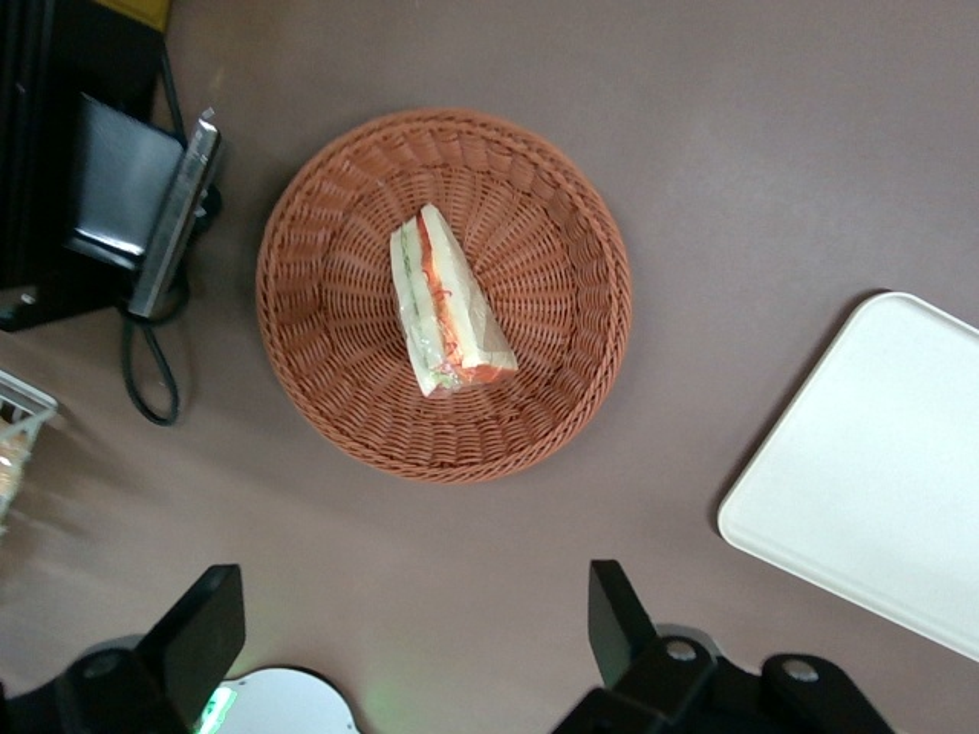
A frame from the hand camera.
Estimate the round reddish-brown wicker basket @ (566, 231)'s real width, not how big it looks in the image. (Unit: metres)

0.292

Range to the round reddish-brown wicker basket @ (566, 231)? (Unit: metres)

0.473

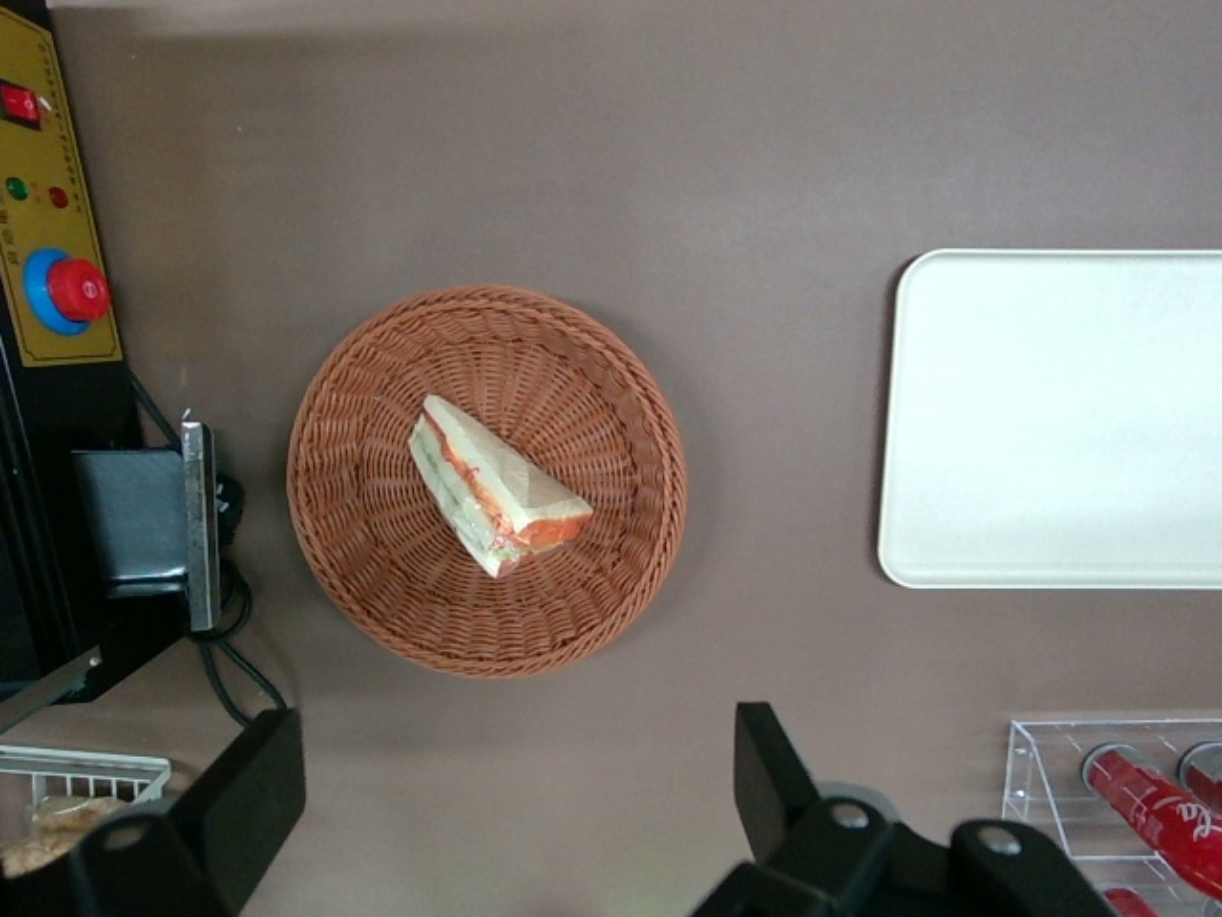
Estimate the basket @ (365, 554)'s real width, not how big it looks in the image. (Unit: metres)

0.292

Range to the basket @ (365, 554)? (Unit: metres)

0.585

